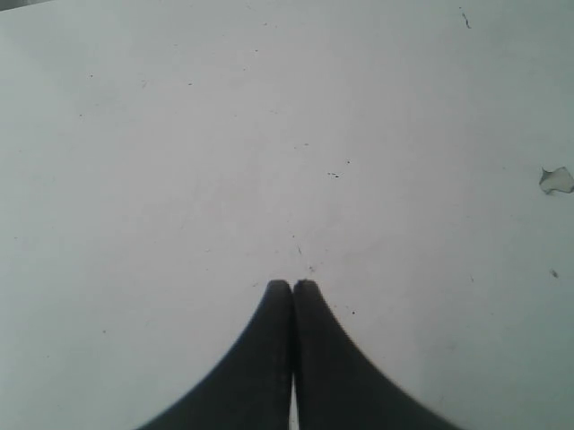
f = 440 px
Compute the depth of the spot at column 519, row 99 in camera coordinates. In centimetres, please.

Looks like 31.5 cm.

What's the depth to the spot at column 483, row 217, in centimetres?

It's 27.8 cm away.

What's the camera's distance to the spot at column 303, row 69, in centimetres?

Roughly 41.5 cm.

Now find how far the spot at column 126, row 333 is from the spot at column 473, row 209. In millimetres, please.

Approximately 233 mm.

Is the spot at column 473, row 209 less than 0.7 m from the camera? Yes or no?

yes

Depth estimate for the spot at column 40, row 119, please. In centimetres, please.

It's roughly 47.2 cm from the lens.

